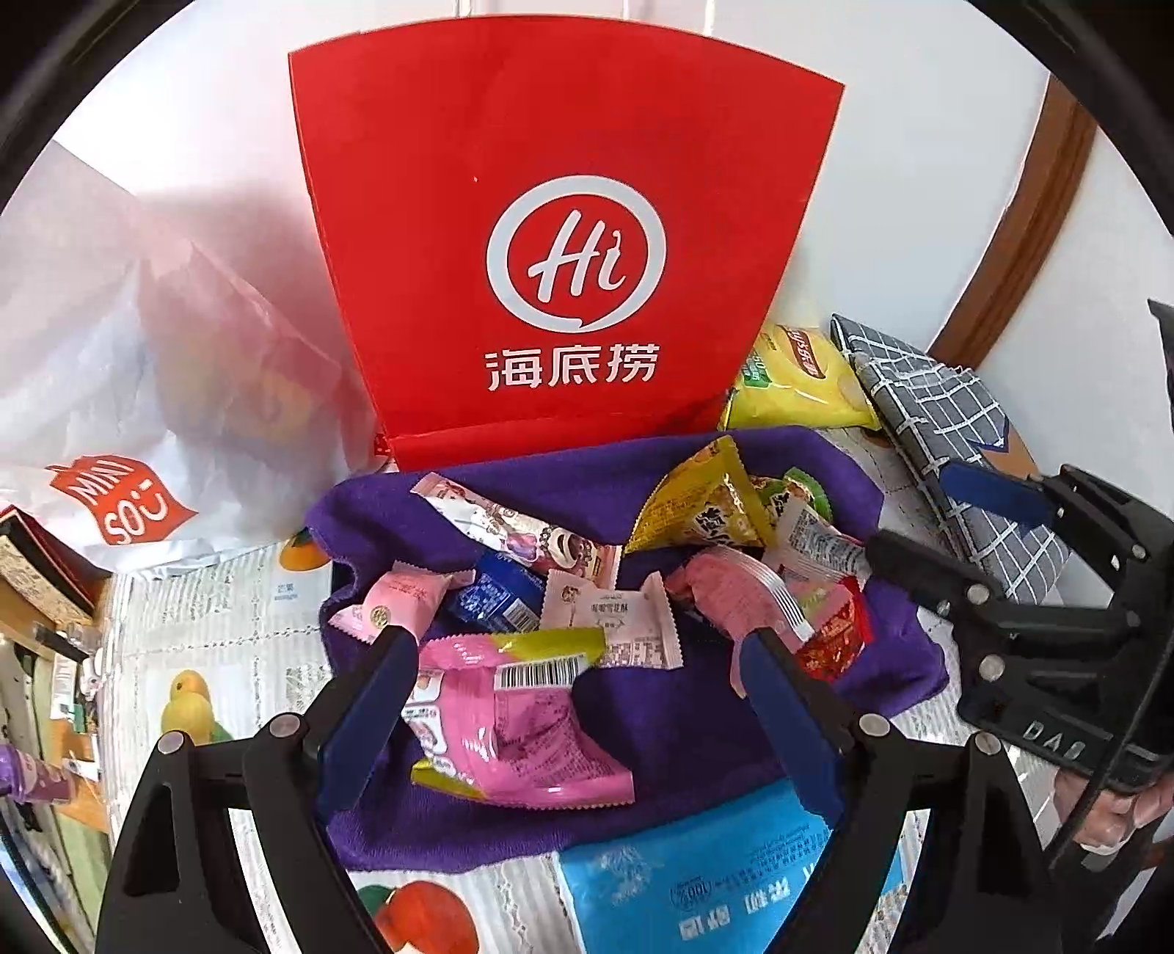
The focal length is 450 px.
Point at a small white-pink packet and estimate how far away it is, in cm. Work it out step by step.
Pixel: (624, 624)
Endpoints: (541, 617), (674, 621)
Size in the image = √((674 - 541)² + (621 - 617)²) = 133 px
True size ≈ 7.1 cm
Depth = focal length · true size / size in the image = 450 · 7.1 / 133 = 24.0 cm
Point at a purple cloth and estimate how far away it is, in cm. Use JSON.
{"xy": [646, 778], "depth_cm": 19.7}
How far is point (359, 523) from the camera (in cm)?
23.9
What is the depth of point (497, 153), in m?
0.131
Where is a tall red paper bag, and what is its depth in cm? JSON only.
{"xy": [566, 279], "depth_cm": 19.1}
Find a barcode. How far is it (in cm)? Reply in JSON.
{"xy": [542, 673], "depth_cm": 16.9}
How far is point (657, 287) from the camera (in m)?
0.202
